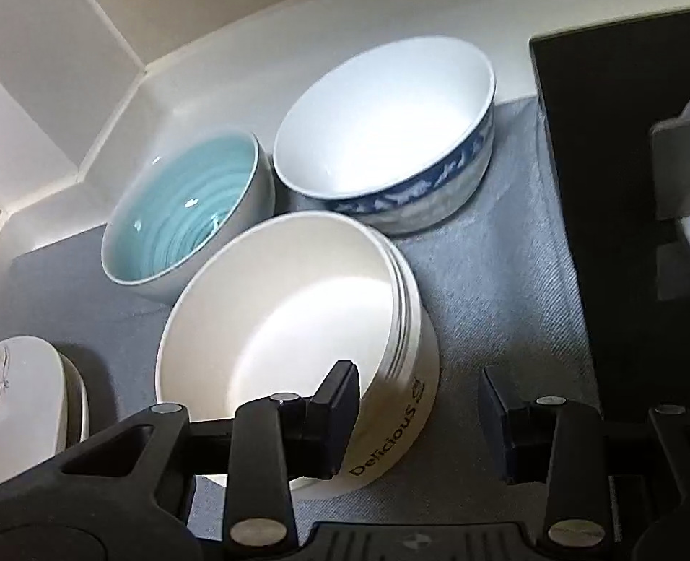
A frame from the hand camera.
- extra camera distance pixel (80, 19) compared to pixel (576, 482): 0.358 metres
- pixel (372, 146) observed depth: 0.298 metres
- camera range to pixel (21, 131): 0.392 metres
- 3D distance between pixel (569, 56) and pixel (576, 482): 0.311 metres
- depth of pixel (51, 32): 0.395 metres
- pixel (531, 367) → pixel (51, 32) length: 0.465 metres
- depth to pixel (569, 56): 0.302 metres
